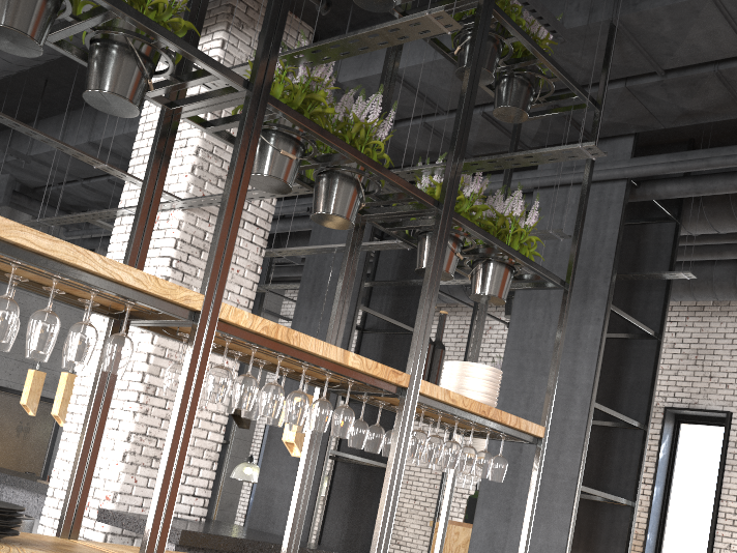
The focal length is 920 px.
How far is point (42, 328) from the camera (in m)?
3.326
